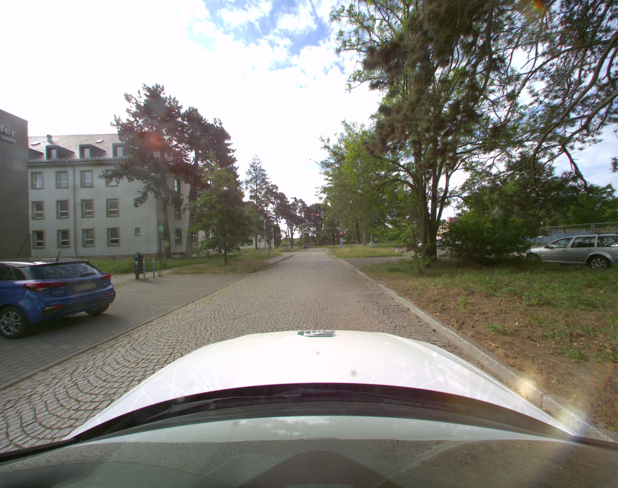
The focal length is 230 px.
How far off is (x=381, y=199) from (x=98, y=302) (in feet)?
40.6

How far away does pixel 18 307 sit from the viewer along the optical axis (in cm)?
449

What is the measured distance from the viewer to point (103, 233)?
27.3 meters

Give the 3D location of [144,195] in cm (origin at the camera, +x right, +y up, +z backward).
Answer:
(-1857, 510, -2550)

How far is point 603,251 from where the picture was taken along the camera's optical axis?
8.59m

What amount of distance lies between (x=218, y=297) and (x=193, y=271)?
8.15 meters

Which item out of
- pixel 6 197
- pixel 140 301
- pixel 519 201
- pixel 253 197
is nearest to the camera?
pixel 140 301

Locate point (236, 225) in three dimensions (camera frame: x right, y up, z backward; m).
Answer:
(-5.60, 1.25, -16.87)

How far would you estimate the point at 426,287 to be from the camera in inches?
243

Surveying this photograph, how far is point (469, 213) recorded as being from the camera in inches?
476

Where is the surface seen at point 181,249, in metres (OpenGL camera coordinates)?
(-18.25, -0.89, -31.92)

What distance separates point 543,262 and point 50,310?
16.3 m

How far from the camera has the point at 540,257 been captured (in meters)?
10.3

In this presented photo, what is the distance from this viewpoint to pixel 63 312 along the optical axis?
15.7 ft

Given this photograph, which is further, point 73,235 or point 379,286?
point 73,235

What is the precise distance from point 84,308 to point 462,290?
8737 millimetres

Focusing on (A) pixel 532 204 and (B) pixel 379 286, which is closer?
(B) pixel 379 286

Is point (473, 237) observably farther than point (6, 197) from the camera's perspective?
No

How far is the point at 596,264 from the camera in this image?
344 inches

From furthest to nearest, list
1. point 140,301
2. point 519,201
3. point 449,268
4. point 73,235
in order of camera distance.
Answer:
point 73,235 > point 449,268 > point 519,201 > point 140,301

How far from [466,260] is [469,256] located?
341mm

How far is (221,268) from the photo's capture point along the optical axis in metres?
15.0

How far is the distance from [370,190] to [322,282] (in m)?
6.18
